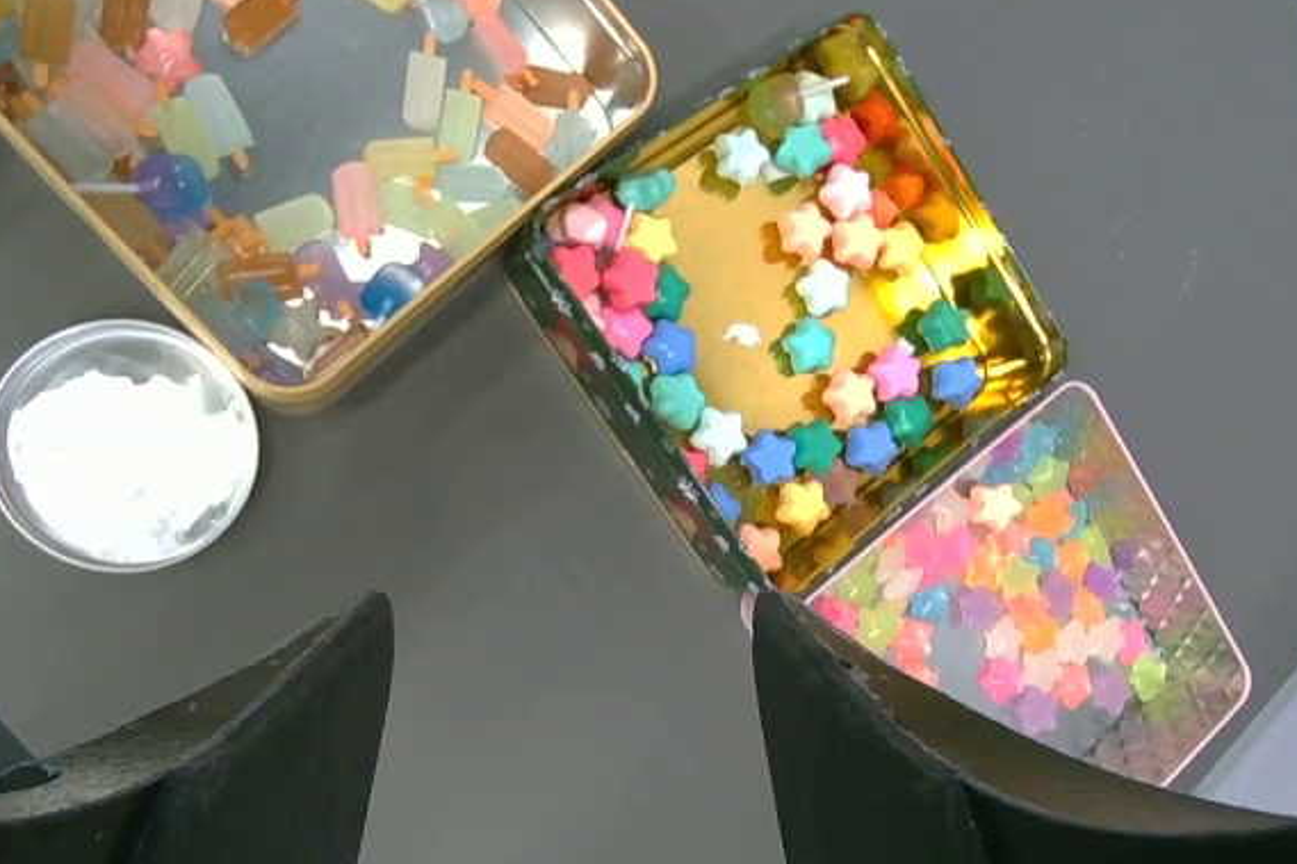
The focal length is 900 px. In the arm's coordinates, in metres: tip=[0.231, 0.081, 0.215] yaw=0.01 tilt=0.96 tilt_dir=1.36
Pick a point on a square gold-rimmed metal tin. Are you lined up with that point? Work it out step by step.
Square gold-rimmed metal tin: pixel (329, 85)
Going straight down, the gripper lands at: (420, 570)
Error right in the image ≈ -0.038 m
Error up in the image ≈ 0.182 m
Image right, in the arm's axes = (cos(yaw), sin(yaw)) = (cos(0.01), sin(0.01)) = (1.000, 0.010)
Image up, in the arm's axes = (-sin(yaw), cos(yaw)) = (-0.010, 1.000)
Move = error right * image right + error up * image up = -0.038 * (1.000, 0.010) + 0.182 * (-0.010, 1.000) = (-0.040, 0.182) m
Target = tip + move = (0.231, 0.081) + (-0.040, 0.182) = (0.191, 0.263) m
Length of the move = sqrt((-0.040)^2 + 0.182^2) = 0.186 m
Lined up (within 0.02 m)? 0.186 >= 0.02, so no
